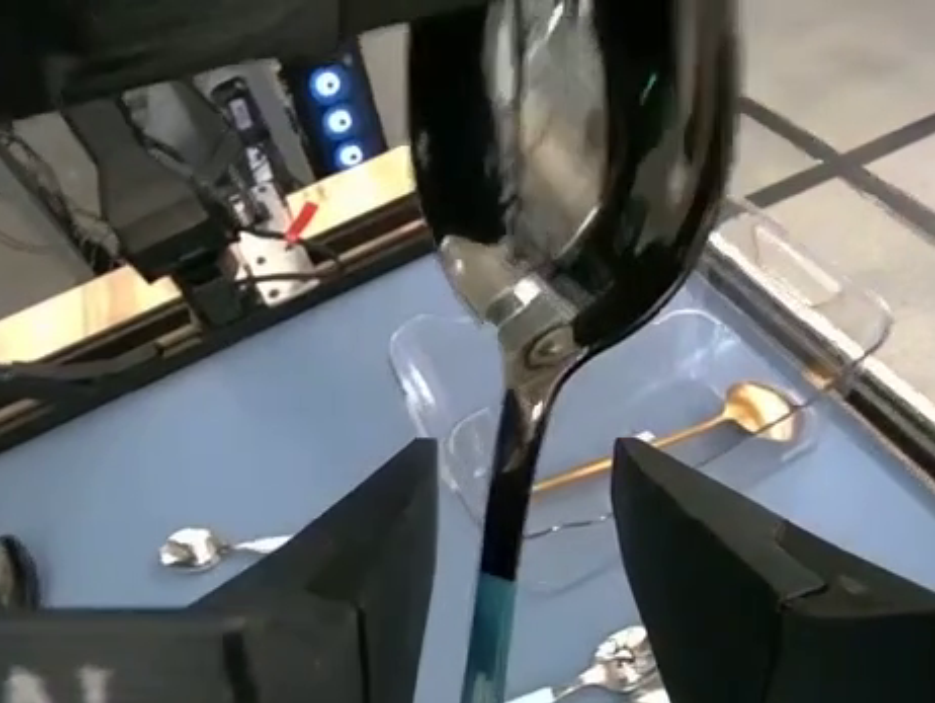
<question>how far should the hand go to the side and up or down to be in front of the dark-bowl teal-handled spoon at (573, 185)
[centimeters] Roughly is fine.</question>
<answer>Right: 0 cm, then up: 5 cm</answer>
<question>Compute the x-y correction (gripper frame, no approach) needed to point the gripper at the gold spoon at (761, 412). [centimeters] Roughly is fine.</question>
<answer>Right: 18 cm, then down: 13 cm</answer>
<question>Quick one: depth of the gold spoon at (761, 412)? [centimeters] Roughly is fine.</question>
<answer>43 cm</answer>
